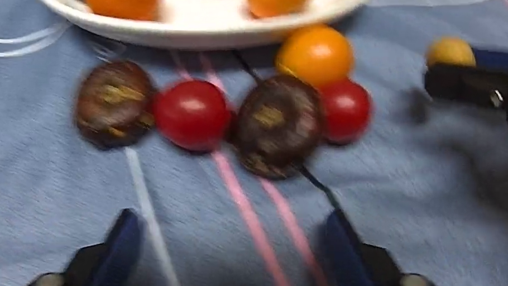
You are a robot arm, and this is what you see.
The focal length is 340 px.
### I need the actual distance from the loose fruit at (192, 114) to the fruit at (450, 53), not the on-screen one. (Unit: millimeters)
~120 mm

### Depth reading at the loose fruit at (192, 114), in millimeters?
~136 mm

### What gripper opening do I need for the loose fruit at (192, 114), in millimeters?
~33 mm

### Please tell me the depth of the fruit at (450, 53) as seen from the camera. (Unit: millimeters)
~132 mm

